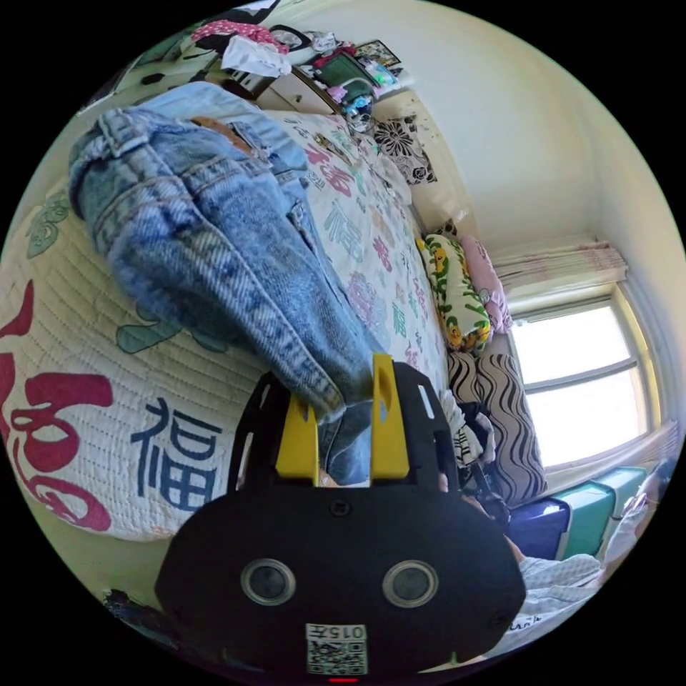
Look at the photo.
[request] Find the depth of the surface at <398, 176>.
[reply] around 1.040 metres
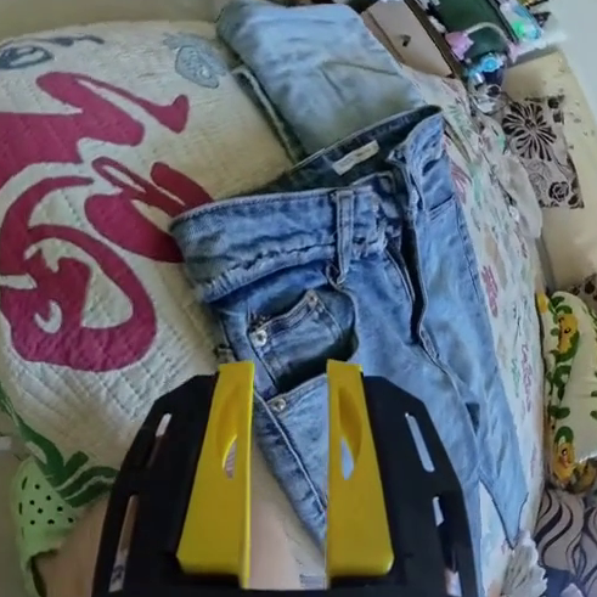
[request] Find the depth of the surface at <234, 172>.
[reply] around 0.248 metres
